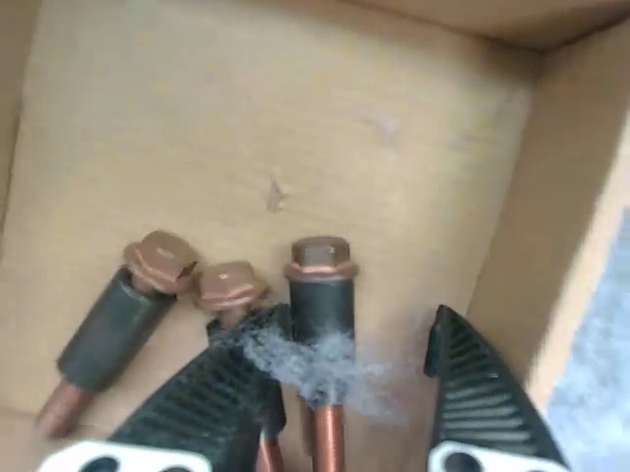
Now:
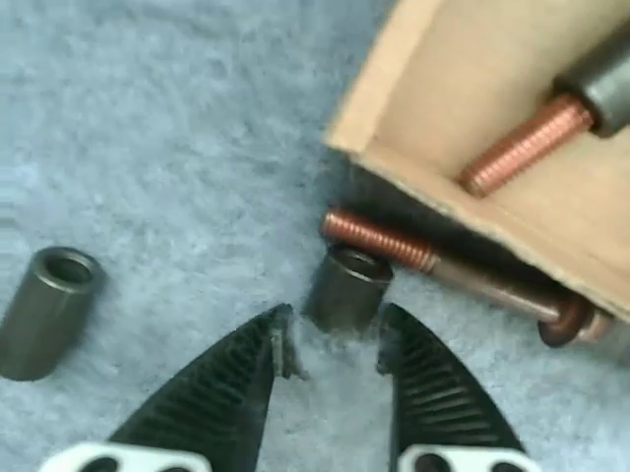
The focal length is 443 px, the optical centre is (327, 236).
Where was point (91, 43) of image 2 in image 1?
out of view
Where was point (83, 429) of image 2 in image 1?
out of view
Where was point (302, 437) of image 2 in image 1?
out of view
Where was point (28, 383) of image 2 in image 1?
out of view
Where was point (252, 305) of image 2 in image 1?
out of view
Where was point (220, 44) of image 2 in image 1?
out of view
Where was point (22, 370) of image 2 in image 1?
out of view
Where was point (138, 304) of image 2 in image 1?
out of view
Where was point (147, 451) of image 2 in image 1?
on the gripper
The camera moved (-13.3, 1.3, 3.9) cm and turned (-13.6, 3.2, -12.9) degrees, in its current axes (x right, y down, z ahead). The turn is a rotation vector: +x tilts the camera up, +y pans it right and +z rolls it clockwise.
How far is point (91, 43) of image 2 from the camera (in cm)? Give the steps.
Same point in image 1: out of view, so can't triangulate
Depth ≈ 10.3 cm
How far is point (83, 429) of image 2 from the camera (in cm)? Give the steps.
Same point in image 1: out of view, so can't triangulate
Depth ≈ 14.2 cm
